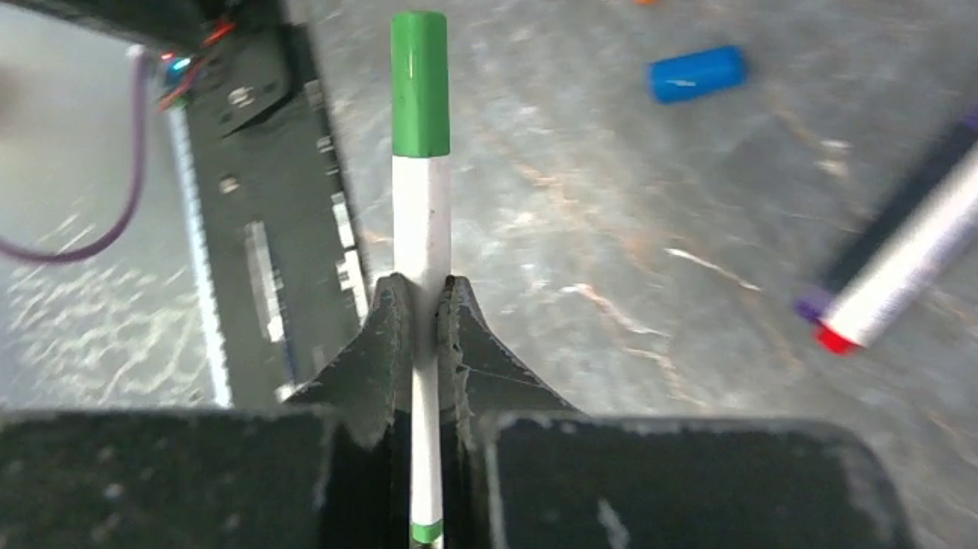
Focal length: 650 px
[request] need width of the green cap
[reply] 0.5 inches.
[request] What is the real-world size of the green cap at its longest?
[reply] 1.2 inches.
[request] distance between the green cap near x=418, y=86 and the green pen near x=420, y=211?
[reply] 1.0 inches.
